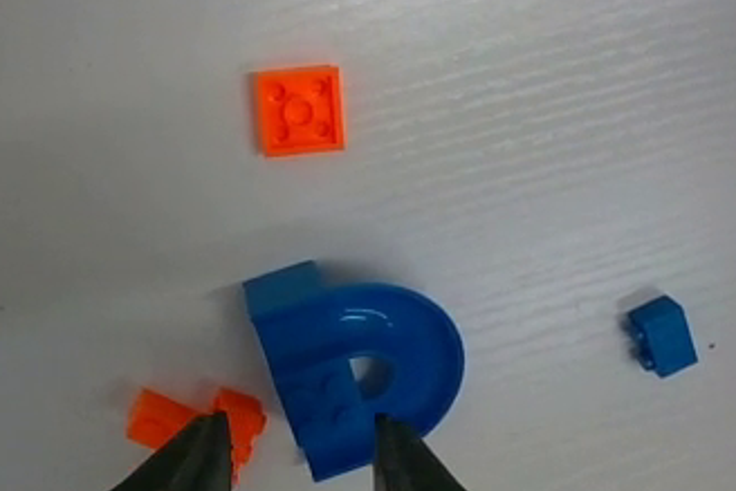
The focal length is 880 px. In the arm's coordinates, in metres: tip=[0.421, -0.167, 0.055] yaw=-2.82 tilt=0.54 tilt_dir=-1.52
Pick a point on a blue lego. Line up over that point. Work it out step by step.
Blue lego: at (317, 328)
Where the gripper would land: (281, 368)
Gap right in the image ≈ 0.007 m
Gap up in the image ≈ 0.007 m
Image right, in the arm's axes = (cos(yaw), sin(yaw)) = (cos(-2.82), sin(-2.82)) = (-0.949, -0.316)
Image up, in the arm's axes = (-sin(yaw), cos(yaw)) = (0.316, -0.949)
Move = gap right · image right + gap up · image up = 0.007 · (-0.949, -0.316) + 0.007 · (0.316, -0.949) = (-0.004, -0.009) m
New position = tip + move = (0.421, -0.167) + (-0.004, -0.009) = (0.417, -0.176) m
Length of the move = √((-0.004)² + (-0.009)²) = 0.010 m
Already lined up (within 0.02 m)? 0.010 < 0.02, so yes
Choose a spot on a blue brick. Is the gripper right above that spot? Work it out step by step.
Blue brick: at (656, 323)
Where the gripper would land: (281, 368)
Gap right in the image ≈ 0.086 m
Gap up in the image ≈ -0.001 m
Image right, in the arm's axes = (cos(yaw), sin(yaw)) = (cos(-2.82), sin(-2.82)) = (-0.949, -0.316)
Image up, in the arm's axes = (-sin(yaw), cos(yaw)) = (0.316, -0.949)
Move = gap right · image right + gap up · image up = 0.086 · (-0.949, -0.316) + (-0.001) · (0.316, -0.949) = (-0.082, -0.026) m
New position = tip + move = (0.421, -0.167) + (-0.082, -0.026) = (0.339, -0.193) m
Length of the move = √((-0.082)² + (-0.026)²) = 0.086 m
Lined up (within 0.02 m)? 0.086 ≥ 0.02, so no
